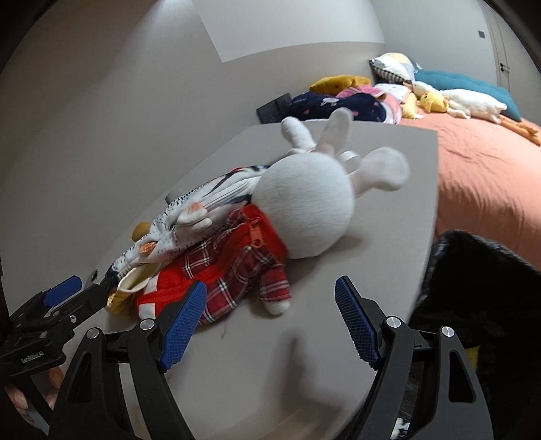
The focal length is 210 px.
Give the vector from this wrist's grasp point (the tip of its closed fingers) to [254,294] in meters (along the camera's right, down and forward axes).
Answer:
(-0.016, 0.023, 0.051)

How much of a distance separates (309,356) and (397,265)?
0.333 feet

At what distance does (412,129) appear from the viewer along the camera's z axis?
0.277m

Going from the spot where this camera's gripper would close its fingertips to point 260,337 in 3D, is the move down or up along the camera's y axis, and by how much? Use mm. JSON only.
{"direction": "down", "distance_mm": 51}

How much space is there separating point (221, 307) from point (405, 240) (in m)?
0.172

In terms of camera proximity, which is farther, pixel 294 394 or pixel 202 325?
pixel 202 325

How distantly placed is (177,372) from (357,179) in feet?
0.758

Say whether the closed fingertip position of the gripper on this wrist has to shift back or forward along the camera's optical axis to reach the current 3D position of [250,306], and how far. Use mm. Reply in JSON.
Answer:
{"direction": "forward", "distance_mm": 44}

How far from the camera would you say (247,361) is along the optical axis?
0.455 ft

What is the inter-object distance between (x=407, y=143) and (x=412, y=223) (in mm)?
174

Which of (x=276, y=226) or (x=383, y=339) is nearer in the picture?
(x=383, y=339)

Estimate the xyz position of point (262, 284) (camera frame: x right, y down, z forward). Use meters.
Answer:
(-0.007, 0.045, 0.159)

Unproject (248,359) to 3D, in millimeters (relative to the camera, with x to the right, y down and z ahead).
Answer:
(-18, 103, 140)

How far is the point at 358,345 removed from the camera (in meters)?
0.075

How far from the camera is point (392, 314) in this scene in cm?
12.5

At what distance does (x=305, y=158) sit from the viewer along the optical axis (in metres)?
0.150

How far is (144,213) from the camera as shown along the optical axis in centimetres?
40.5

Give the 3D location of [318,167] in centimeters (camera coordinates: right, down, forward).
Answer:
(3.4, -4.3, 14.3)

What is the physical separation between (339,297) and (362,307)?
2.4cm

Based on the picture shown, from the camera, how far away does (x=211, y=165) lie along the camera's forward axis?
0.444 m

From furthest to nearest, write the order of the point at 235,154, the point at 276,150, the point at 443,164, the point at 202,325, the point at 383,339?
the point at 443,164 → the point at 235,154 → the point at 276,150 → the point at 202,325 → the point at 383,339

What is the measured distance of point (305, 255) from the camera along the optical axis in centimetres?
16.0

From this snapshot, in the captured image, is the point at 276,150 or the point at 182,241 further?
the point at 276,150

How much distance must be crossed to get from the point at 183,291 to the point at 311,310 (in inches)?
4.58

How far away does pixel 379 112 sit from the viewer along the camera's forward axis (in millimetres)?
446

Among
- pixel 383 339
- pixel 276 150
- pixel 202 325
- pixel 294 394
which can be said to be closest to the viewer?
pixel 383 339

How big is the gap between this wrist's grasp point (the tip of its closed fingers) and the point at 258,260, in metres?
0.028
